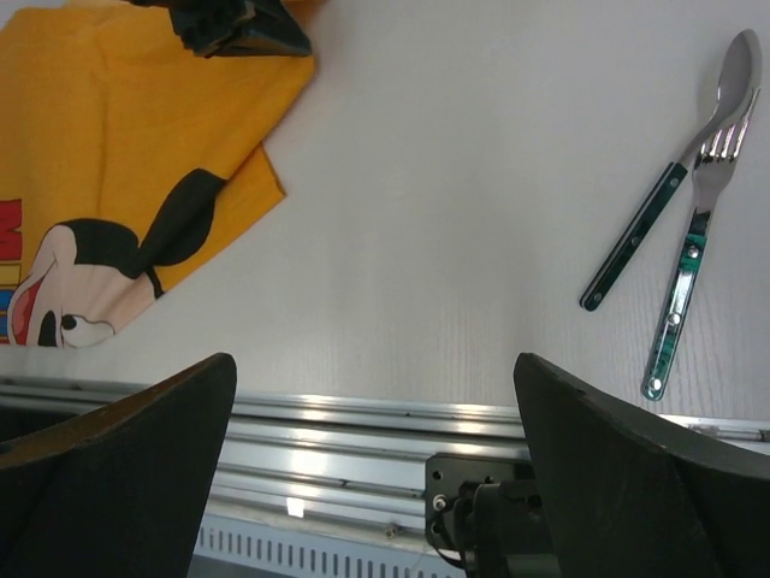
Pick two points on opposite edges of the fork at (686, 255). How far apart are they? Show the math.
True span ≈ 19.1 cm
Opposite edges: (643, 393), (727, 127)
Span in the image = √((727 − 643)² + (393 − 127)²) = 279 px
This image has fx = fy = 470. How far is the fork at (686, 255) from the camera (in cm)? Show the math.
Distance from the camera = focal length × true span ÷ span in the image = 470 × 19.1 ÷ 279 = 32.2 cm
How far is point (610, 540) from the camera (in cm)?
8.8
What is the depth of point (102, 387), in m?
0.513
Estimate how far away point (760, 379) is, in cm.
30.2
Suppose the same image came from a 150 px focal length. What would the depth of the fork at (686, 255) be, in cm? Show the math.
Distance from the camera = focal length × true span ÷ span in the image = 150 × 19.1 ÷ 279 = 10.3 cm
